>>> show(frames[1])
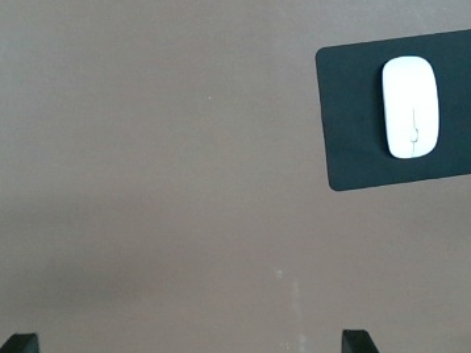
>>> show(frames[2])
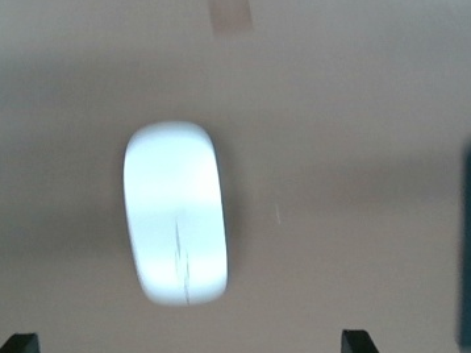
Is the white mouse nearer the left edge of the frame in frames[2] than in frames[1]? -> yes
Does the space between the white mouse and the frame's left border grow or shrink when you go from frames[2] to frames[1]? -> grow
